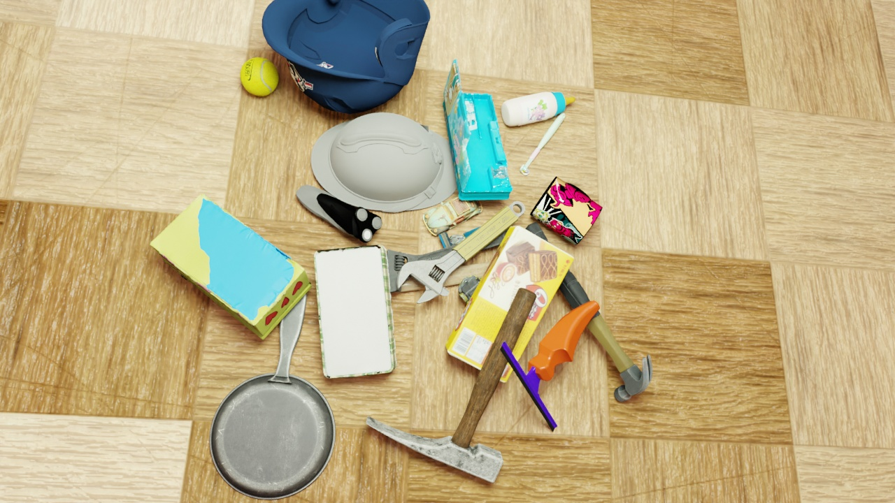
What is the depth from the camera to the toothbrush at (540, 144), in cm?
120.7
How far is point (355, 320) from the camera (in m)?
0.990
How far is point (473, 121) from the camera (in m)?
1.061
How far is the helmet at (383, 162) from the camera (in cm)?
109.9
